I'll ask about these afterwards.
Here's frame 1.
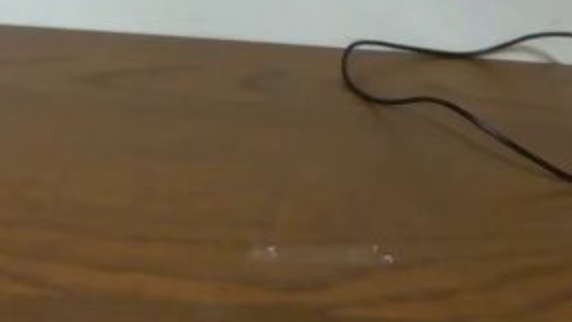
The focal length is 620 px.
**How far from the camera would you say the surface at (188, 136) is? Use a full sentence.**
Along the camera's viewing axis, the surface at (188, 136) is 0.462m out.

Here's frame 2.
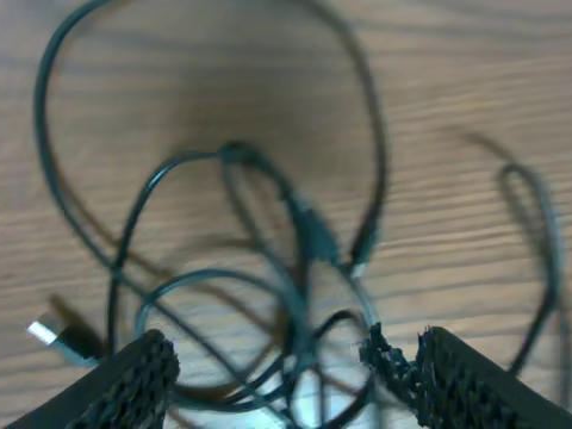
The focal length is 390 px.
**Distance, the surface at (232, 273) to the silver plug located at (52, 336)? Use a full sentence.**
The surface at (232, 273) and the silver plug located at (52, 336) are 0.092m apart.

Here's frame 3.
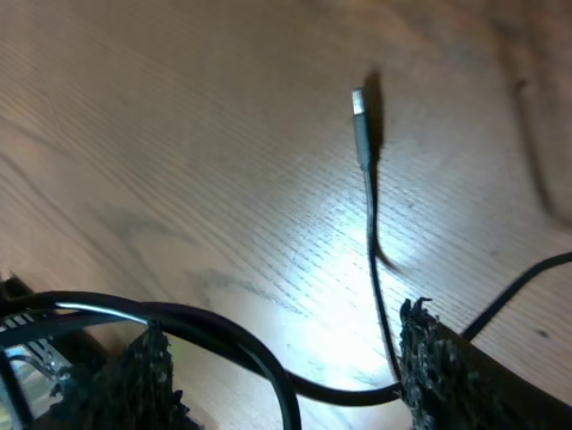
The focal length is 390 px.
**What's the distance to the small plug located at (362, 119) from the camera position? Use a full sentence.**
Measured from the camera, the small plug located at (362, 119) is 0.216m away.

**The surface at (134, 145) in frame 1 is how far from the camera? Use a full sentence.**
The surface at (134, 145) in frame 1 has a depth from the camera of 0.447m.

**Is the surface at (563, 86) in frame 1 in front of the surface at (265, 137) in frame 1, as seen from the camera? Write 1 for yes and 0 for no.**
0

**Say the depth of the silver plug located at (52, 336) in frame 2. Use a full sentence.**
The silver plug located at (52, 336) in frame 2 appears at a camera distance of 0.191m.

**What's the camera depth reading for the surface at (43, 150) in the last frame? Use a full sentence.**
The surface at (43, 150) in the last frame is at a depth of 0.354m.

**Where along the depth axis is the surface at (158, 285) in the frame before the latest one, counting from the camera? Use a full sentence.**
The surface at (158, 285) in the frame before the latest one lies at roughly 0.202m from the camera.

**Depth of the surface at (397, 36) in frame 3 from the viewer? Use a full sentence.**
The camera depth at the surface at (397, 36) in frame 3 is 0.199m.

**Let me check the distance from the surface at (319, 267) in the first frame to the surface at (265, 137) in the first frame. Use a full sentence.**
A straight line from the surface at (319, 267) in the first frame to the surface at (265, 137) in the first frame would be 0.140m long.

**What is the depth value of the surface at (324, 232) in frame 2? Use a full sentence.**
The depth of the surface at (324, 232) in frame 2 is 0.212m.

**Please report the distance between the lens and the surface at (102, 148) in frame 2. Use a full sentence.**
The distance from the camera to the surface at (102, 148) in frame 2 is 0.204m.

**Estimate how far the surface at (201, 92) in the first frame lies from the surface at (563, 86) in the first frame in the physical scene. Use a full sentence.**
The Euclidean distance from the surface at (563, 86) in the first frame to the surface at (201, 92) in the first frame measures 0.330m.

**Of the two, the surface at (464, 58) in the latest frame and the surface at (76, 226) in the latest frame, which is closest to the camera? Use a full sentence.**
Between the surface at (76, 226) in the latest frame and the surface at (464, 58) in the latest frame, the nearer to the camera turns out to be the surface at (464, 58) in the latest frame.

